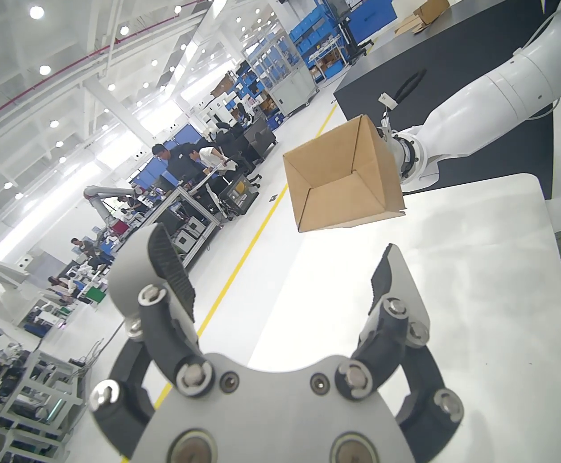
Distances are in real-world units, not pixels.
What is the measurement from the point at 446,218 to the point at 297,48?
294.85 inches

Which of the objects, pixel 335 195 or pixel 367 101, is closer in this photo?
pixel 335 195

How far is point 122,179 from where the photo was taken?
6649 millimetres

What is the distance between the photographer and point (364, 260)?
1.842 feet

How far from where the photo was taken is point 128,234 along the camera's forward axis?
2.696 m

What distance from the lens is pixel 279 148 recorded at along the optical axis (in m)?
4.402

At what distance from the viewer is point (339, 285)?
56.2cm

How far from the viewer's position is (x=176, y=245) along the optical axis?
2.917 metres

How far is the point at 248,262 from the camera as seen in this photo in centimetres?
220.5

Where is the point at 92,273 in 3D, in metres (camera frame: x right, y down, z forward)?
(-5.761, 1.293, 6.118)

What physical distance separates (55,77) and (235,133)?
4592 millimetres

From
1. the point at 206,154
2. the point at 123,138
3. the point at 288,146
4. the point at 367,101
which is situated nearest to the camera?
the point at 367,101

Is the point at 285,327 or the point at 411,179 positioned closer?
the point at 411,179

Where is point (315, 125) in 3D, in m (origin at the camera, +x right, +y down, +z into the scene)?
(0.643, -1.952, 3.909)

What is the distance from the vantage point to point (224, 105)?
175.39 inches

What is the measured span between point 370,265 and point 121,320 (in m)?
4.483

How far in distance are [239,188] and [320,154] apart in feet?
10.461

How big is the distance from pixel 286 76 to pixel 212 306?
5.982m

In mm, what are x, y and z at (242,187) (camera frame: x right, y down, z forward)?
(-590, -681, 3300)

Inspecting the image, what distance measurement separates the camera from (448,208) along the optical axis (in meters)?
0.501

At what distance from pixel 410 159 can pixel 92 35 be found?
23.306 ft

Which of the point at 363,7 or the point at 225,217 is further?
the point at 363,7

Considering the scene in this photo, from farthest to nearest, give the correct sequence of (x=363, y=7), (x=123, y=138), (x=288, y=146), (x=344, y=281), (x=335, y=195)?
(x=123, y=138) > (x=363, y=7) > (x=288, y=146) > (x=344, y=281) > (x=335, y=195)
